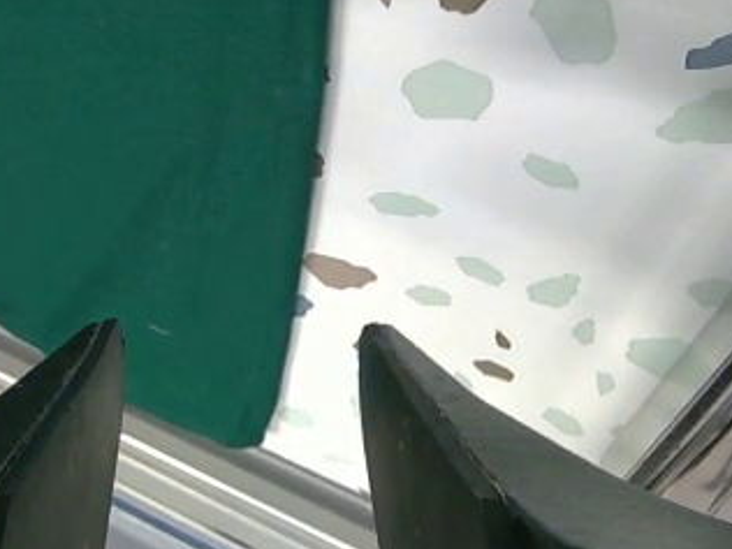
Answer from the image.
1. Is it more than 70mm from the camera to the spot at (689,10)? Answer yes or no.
yes
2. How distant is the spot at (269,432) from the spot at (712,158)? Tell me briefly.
About 184mm apart.
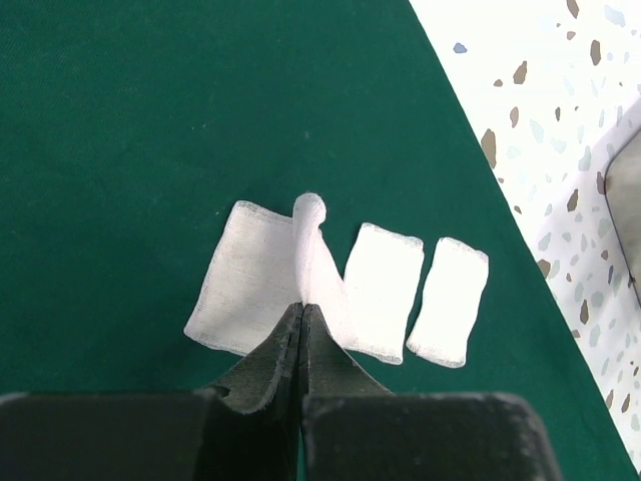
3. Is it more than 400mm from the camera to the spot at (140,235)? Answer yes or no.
no
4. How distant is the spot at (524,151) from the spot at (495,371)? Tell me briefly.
About 152mm apart.
